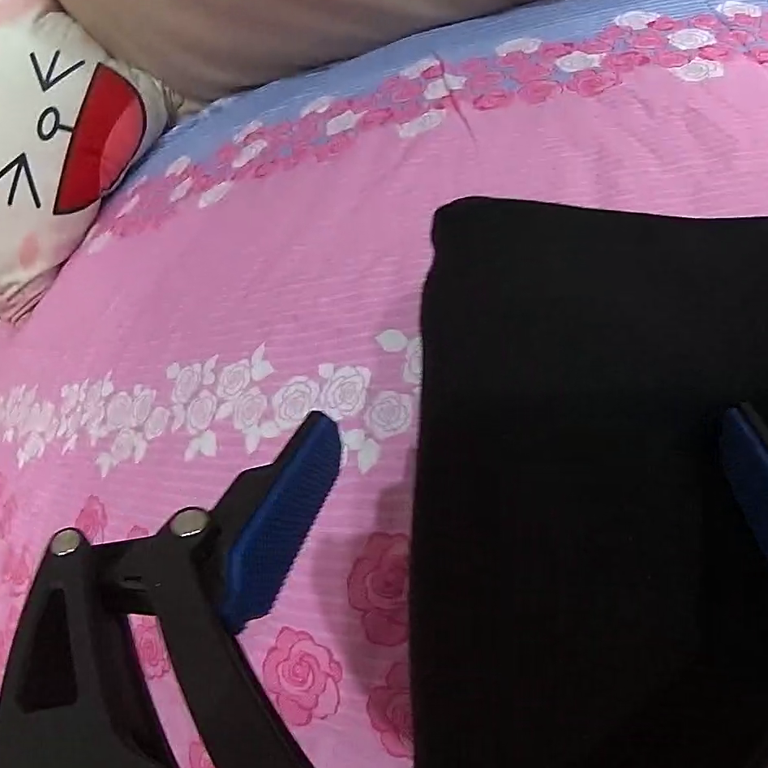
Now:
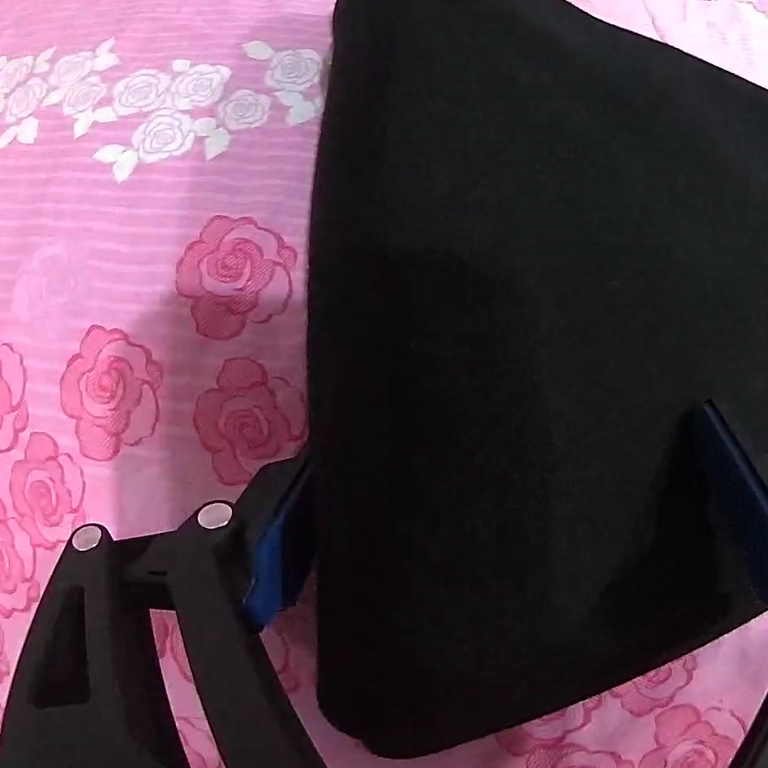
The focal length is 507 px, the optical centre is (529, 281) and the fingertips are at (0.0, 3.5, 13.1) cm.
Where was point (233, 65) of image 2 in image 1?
[372, 363]
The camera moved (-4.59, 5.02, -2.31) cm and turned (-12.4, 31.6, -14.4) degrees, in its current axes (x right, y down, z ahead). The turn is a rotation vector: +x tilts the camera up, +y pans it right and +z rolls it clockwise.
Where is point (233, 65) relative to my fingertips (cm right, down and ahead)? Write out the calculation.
Same point in image 1: (372, 363)
Lens distortion: too large to triangulate
Depth ≈ 15.7 cm
Right of the camera ≈ -11.4 cm
Down from the camera ≈ -8.3 cm
From the fingertips = (right, down, depth) - fingertips = (-11.4, -8.3, 15.7) - (0.0, 3.5, 13.1) = (-11.4, -11.8, 2.6) cm
Would closing now pinch that exact spot? no
